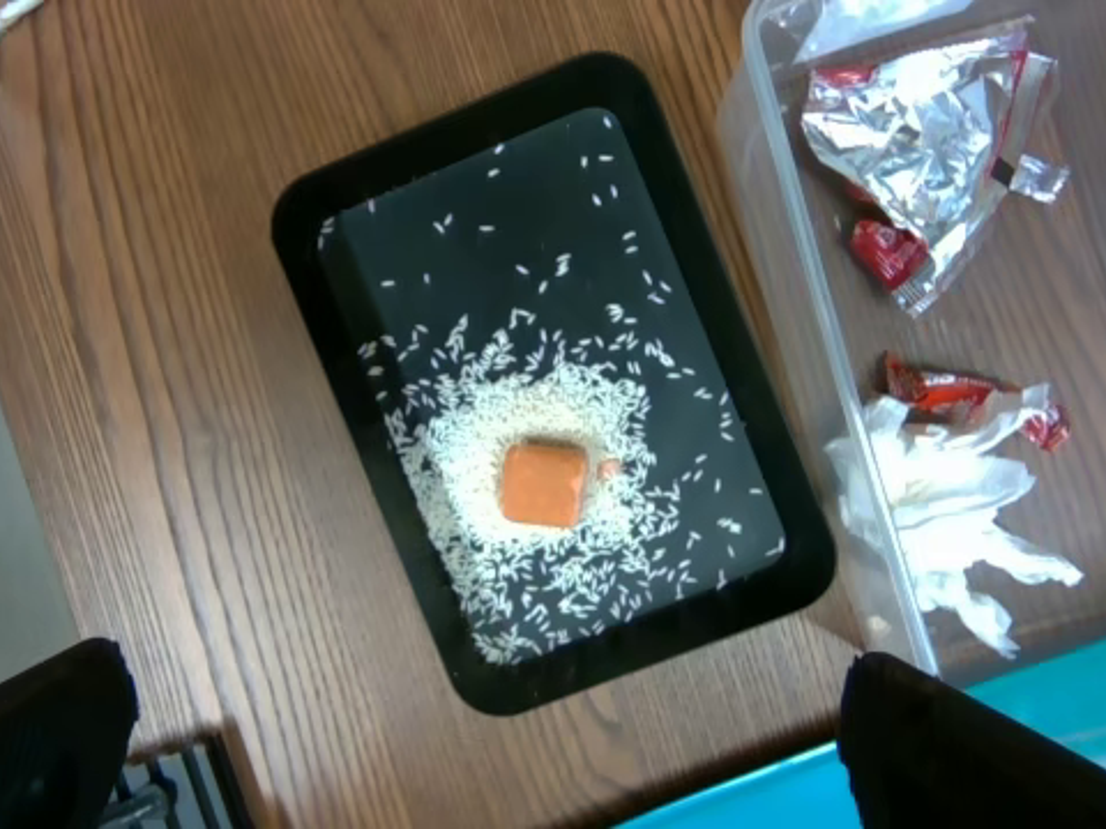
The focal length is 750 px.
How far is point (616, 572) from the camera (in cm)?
37.9
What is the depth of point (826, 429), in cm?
33.3
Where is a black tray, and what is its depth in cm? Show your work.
Pixel: (595, 81)
Edges: (443, 118), (661, 658)
Apparent span = √((661 - 443)² + (658 - 118)²) = 582 px
True span ≈ 29.0 cm
Depth = focal length × true span / apparent span = 750 × 29.0 / 582 = 37.4 cm
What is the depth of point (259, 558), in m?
0.396
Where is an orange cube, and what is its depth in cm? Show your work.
Pixel: (544, 470)
Edges: (504, 481), (584, 489)
Apparent span = √((584 - 504)² + (489 - 481)²) = 80 px
True span ≈ 3.8 cm
Depth = focal length × true span / apparent span = 750 × 3.8 / 80 = 35.6 cm
